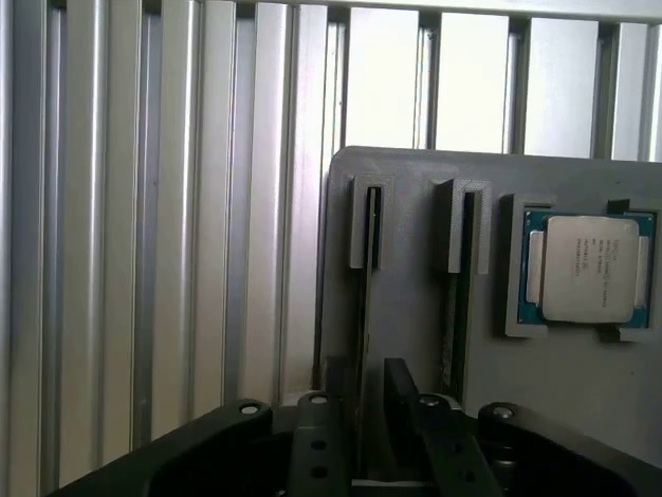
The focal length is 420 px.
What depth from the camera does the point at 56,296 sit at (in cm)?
18.1

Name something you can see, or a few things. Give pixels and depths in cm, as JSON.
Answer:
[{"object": "grey holder", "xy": [409, 304], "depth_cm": 17.6}, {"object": "processor", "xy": [590, 268], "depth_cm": 16.3}, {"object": "ram", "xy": [365, 323], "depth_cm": 15.2}]

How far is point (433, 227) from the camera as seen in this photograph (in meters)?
0.176

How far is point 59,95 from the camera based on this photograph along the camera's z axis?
0.591ft

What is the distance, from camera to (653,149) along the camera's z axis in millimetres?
184

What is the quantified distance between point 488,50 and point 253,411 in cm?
17.4

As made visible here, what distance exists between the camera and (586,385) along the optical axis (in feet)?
0.583

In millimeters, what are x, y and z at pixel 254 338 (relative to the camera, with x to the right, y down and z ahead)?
(-34, 40, 181)

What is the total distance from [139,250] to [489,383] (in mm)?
162

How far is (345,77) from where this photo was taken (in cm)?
18.3

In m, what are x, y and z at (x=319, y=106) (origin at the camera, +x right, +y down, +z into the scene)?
(-0.005, -0.062, 0.181)

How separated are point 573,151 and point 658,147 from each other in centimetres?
3.9

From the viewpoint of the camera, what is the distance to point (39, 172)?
0.587 ft

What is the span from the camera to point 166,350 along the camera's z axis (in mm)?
180

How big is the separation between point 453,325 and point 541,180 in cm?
7.4
